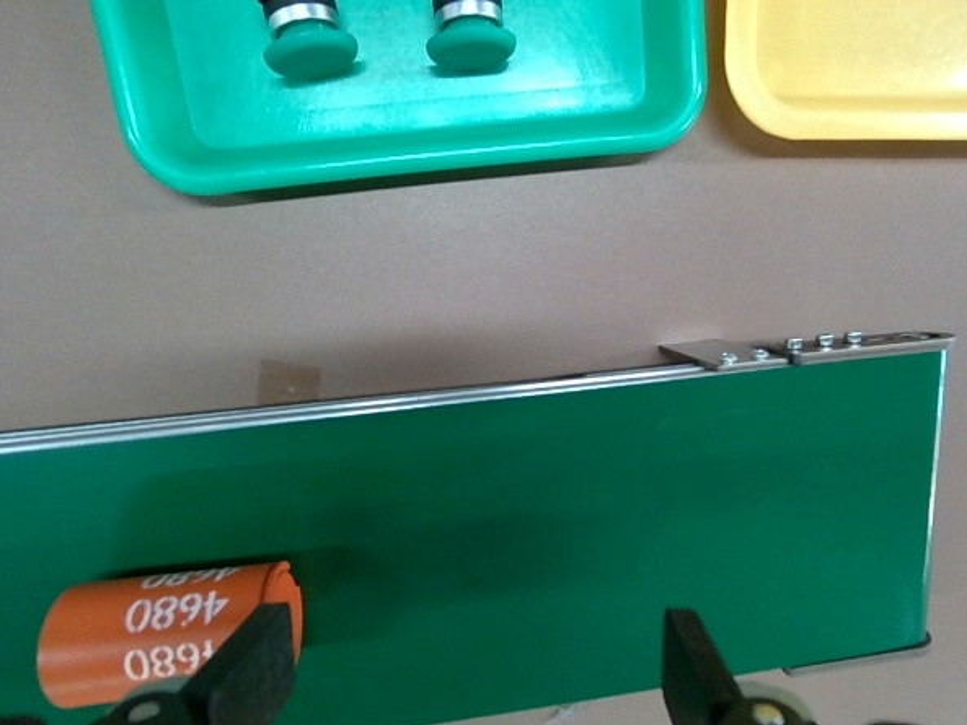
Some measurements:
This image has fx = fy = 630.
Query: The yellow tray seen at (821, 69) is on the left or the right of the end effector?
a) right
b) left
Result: a)
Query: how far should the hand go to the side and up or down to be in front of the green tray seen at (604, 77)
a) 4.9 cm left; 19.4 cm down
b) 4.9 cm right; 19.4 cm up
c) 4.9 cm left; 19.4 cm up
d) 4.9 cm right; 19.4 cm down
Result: b)
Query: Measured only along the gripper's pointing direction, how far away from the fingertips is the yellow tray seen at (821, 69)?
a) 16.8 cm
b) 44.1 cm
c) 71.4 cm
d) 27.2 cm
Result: a)
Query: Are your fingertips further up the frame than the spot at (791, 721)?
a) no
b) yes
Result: b)
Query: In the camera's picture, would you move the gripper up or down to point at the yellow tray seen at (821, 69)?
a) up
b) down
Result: a)
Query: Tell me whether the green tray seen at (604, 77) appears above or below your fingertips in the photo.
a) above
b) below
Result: a)
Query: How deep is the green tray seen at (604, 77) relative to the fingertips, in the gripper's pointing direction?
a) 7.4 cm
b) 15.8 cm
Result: b)
